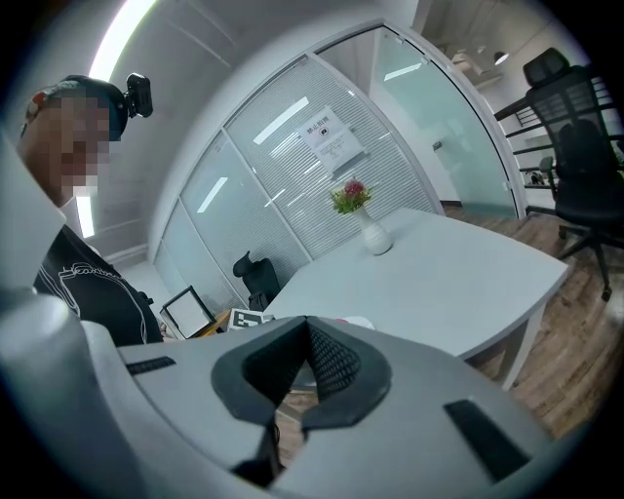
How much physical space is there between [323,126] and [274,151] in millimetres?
456

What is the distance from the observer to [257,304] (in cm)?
126.5

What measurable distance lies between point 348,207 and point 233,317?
491 mm

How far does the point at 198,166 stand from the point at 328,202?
1608 mm

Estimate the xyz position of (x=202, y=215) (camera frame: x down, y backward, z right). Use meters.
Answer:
(-0.376, -1.549, -1.323)

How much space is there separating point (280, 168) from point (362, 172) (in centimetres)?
67.1

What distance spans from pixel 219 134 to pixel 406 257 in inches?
75.88

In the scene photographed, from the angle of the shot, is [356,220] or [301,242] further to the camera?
[301,242]

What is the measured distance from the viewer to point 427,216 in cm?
54.8

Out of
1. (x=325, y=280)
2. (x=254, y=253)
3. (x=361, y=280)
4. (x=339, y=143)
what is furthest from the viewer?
(x=254, y=253)

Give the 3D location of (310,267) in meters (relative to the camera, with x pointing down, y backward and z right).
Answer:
(0.165, -1.148, 0.000)

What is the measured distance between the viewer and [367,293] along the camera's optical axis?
1.335ft

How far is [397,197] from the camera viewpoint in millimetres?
982

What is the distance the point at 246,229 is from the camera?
1424mm

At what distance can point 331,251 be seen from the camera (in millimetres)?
1179

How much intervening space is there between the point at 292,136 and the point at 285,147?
106 mm

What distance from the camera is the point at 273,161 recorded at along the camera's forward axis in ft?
3.774

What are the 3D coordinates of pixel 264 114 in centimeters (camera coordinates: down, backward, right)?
(-119.6, -103.6, -41.4)

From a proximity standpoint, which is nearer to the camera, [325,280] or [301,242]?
[325,280]

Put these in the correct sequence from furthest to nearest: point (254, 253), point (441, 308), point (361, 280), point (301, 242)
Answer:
point (254, 253) > point (301, 242) > point (361, 280) > point (441, 308)

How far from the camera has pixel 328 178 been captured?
1.083m

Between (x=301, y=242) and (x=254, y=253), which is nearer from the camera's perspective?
(x=301, y=242)

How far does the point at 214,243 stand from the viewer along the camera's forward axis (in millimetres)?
1610
